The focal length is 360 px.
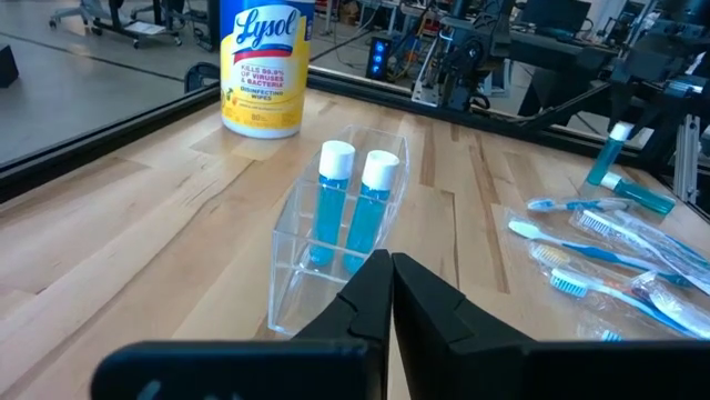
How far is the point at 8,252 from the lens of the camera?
23.7cm

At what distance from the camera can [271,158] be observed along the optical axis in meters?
0.417

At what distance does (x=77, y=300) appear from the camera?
0.215 meters

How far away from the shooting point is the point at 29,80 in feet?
8.312

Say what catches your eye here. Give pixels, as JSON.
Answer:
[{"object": "toothbrushing station", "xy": [334, 238]}]

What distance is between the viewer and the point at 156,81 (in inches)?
116.32

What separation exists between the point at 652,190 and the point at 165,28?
14.894ft

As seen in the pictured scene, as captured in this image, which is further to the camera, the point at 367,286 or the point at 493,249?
the point at 493,249

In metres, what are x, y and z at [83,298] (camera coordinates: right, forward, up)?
(-0.168, 0.218, -0.058)

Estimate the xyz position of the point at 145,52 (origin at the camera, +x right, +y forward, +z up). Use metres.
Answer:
(-2.101, 3.524, 1.490)

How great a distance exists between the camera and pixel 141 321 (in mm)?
212

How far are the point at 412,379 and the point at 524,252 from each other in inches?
12.02

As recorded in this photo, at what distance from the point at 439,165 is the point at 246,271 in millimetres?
317

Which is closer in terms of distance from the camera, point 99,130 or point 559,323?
point 559,323

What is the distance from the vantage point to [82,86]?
2.607 m

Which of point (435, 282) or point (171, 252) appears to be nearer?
point (435, 282)

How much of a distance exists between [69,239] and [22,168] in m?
0.090

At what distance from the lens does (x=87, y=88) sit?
102.38 inches
